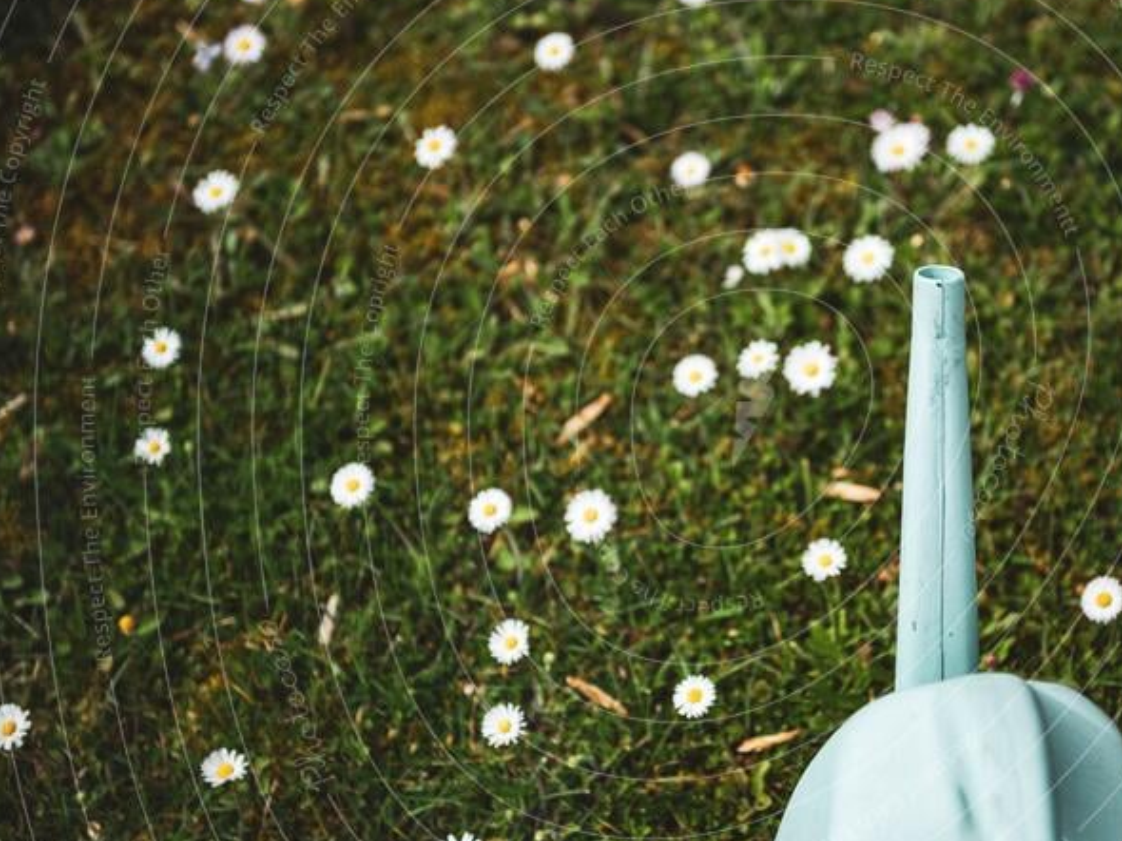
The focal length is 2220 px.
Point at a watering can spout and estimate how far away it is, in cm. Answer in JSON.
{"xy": [936, 489], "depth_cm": 97.8}
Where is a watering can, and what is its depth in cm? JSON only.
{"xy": [961, 733], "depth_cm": 91.3}
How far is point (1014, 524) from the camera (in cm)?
128.4
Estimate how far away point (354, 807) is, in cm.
120.5
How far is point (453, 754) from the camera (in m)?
1.221
